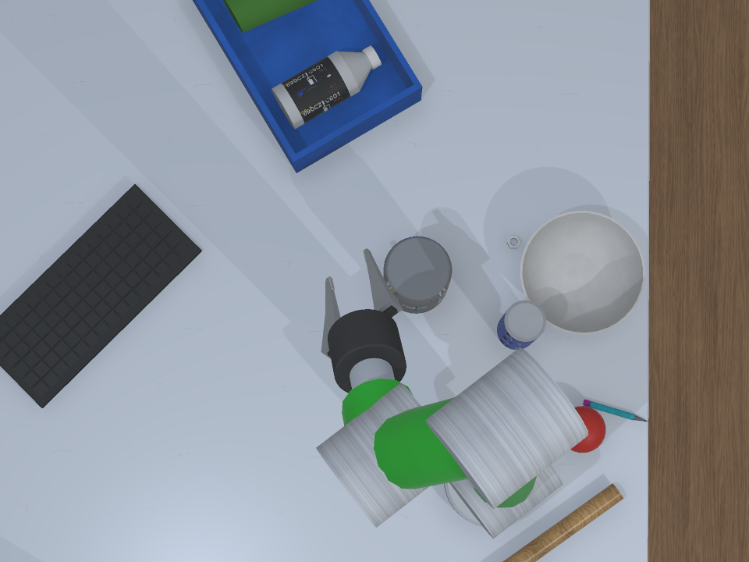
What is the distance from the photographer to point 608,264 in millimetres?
2061

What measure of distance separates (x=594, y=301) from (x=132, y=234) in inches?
24.96

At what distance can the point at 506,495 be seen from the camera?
4.383 ft

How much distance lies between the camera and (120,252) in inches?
81.00

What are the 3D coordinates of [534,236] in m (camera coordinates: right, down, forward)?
(0.211, -0.059, 2.012)

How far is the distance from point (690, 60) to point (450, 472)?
1754 millimetres

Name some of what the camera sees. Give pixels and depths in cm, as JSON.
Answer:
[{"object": "pen", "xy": [612, 410], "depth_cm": 203.5}, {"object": "bowl", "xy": [583, 272], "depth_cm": 206.4}]

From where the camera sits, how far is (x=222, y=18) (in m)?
2.11

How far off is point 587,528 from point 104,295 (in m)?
0.72

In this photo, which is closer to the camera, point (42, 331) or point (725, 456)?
point (42, 331)

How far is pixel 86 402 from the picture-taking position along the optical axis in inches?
80.66

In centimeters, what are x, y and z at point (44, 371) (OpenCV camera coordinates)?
(-44.3, 12.1, 203.7)

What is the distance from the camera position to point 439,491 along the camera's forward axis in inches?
79.98

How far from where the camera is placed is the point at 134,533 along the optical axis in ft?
6.65

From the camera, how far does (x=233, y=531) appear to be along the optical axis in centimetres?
202.6

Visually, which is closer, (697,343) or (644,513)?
(644,513)

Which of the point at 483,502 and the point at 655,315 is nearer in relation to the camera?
the point at 483,502

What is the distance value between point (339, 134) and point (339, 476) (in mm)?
669
